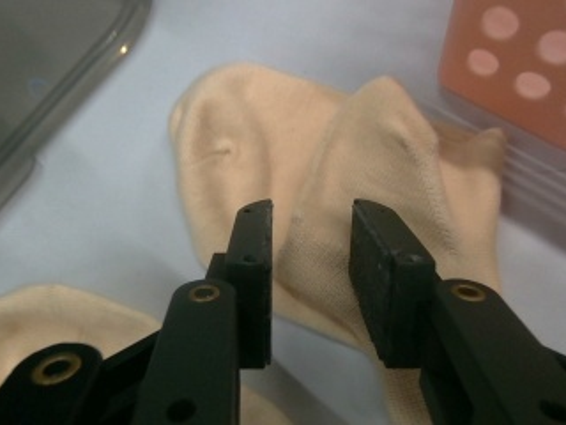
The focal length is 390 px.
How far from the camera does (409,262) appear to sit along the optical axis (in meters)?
0.071

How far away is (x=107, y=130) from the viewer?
15.7 cm

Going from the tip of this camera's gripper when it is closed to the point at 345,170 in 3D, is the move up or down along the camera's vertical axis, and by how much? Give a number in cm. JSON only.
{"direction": "up", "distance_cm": 2.0}

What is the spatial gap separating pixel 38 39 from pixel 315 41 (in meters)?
0.131

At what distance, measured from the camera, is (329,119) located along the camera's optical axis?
0.419ft

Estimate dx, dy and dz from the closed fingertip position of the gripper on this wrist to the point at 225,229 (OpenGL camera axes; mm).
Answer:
(-26, 3, -7)

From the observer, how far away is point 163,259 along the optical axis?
5.33 inches

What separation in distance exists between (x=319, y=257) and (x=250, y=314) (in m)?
0.032

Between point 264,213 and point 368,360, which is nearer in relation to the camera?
point 264,213

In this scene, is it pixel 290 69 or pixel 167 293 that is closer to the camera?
pixel 167 293

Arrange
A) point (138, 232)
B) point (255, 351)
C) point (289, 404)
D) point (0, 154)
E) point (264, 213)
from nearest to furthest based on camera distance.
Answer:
point (255, 351), point (264, 213), point (289, 404), point (138, 232), point (0, 154)

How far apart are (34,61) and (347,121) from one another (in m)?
0.154

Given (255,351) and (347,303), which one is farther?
(347,303)

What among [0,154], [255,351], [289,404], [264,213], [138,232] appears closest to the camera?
[255,351]

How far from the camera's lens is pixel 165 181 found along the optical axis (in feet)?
0.476

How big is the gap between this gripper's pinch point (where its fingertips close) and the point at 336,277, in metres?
0.016

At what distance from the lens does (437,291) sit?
0.070 m

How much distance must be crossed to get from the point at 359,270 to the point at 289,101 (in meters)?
0.073

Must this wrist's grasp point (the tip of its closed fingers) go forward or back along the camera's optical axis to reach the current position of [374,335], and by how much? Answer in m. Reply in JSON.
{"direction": "back", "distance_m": 0.031}

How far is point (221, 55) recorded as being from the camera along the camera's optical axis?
0.523 feet

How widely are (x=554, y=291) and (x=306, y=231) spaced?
0.249 ft

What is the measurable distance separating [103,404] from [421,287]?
5.6cm

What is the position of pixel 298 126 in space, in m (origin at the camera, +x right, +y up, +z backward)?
(0.005, 0.030, -0.133)

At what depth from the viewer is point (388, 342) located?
0.245 ft

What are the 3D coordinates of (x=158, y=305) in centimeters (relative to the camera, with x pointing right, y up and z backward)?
(-4.3, -3.2, -13.0)

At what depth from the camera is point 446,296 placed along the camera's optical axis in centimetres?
6.8

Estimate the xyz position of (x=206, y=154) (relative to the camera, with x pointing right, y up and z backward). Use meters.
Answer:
(-0.026, 0.020, -0.131)
